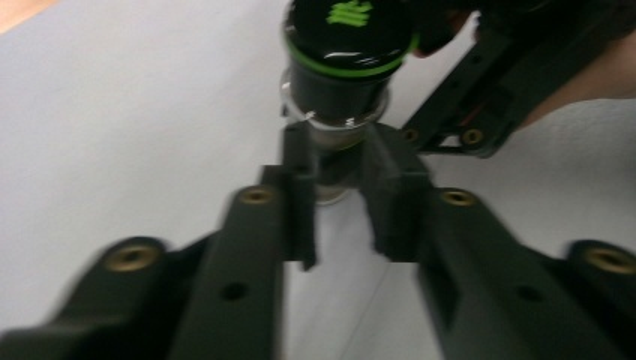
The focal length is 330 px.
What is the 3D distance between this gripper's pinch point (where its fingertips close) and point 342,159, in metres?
0.03

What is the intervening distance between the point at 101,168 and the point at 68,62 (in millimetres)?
91

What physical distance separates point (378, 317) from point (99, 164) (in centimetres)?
17.7

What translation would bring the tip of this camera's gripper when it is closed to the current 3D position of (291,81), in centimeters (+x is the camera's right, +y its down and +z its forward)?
(-1.4, -3.0, 0.5)

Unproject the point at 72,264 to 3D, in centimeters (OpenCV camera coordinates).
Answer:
(-12.3, 4.2, 16.1)

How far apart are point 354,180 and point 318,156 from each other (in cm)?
2.3

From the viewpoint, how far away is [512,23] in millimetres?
102

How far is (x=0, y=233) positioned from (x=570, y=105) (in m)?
0.37

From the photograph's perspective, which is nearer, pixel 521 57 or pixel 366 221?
pixel 521 57

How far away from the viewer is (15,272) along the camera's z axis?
15.7 centimetres

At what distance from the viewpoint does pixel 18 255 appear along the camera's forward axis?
16.1 cm

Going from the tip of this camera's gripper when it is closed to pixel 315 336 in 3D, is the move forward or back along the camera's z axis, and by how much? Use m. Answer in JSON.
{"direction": "forward", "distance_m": 0.048}

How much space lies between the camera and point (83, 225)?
0.17 m

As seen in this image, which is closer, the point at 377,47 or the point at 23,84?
the point at 377,47

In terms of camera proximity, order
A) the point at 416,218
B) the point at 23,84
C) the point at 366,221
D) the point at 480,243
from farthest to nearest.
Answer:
the point at 23,84, the point at 366,221, the point at 416,218, the point at 480,243

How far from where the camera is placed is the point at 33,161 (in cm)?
18.4

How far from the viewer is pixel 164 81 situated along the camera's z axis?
8.56 inches

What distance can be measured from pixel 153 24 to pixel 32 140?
0.377 feet

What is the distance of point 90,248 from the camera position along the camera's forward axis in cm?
16.5

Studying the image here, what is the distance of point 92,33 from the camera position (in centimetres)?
23.1

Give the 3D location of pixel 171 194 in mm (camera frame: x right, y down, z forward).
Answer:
(-82, 8, 182)

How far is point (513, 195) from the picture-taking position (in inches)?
7.89

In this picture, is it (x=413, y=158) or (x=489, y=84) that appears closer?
(x=413, y=158)

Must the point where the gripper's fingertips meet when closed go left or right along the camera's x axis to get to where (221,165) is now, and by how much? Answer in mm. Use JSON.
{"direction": "left", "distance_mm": 62}

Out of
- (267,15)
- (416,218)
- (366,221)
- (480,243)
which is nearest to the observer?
(480,243)

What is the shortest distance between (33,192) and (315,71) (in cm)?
17.8

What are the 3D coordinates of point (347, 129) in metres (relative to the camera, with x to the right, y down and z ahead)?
(0.010, -0.017, 0.110)
